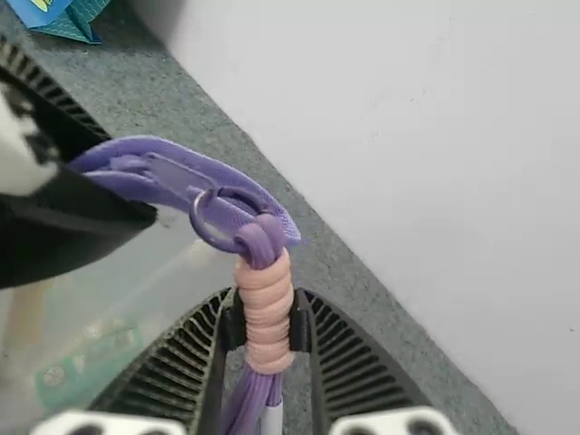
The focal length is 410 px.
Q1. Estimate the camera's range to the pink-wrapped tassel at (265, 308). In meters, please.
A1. ~0.109 m

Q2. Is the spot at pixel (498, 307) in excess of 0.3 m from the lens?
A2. yes

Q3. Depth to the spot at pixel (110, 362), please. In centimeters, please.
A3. ~30.5 cm

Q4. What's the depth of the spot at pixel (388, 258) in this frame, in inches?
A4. ~19.3 in

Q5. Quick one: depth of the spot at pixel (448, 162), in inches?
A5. ~16.3 in

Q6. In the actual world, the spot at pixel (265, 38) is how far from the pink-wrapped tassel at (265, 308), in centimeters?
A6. ~43.9 cm

